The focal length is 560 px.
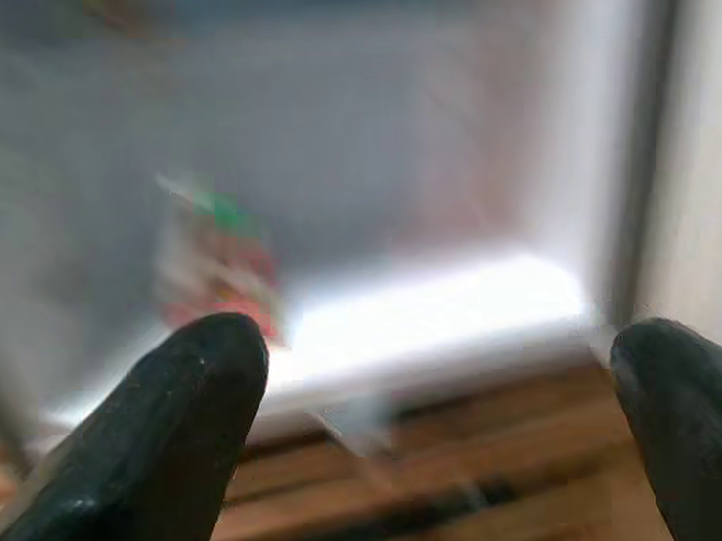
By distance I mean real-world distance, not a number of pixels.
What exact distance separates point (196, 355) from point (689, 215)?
14.28 inches

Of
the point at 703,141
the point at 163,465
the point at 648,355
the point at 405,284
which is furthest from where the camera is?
the point at 405,284

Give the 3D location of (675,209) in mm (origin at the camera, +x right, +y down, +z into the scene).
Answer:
(208, -40, 361)

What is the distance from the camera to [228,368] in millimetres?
84

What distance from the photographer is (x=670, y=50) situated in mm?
346

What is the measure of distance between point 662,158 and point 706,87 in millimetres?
52

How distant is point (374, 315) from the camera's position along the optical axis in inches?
17.51

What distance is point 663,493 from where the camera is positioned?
83 millimetres

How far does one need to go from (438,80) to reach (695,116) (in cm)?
21.2

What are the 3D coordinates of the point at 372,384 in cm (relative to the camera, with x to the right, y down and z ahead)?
(0.9, 7.9, 38.9)

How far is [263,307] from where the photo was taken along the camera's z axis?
443 mm

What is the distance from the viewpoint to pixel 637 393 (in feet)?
0.292

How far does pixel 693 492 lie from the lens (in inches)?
2.89

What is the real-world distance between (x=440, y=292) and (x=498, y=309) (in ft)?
0.176

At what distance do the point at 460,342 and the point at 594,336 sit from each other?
0.320 ft

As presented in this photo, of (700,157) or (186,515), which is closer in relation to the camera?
(186,515)

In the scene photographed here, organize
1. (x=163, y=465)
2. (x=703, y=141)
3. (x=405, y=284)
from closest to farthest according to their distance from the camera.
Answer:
(x=163, y=465) → (x=703, y=141) → (x=405, y=284)

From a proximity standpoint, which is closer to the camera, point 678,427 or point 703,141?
point 678,427

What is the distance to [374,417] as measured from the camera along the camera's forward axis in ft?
1.303

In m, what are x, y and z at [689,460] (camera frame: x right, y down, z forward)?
(0.045, 0.026, 0.073)

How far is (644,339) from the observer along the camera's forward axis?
0.293 ft

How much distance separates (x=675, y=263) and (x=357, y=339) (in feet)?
0.745

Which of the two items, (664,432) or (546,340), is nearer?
(664,432)
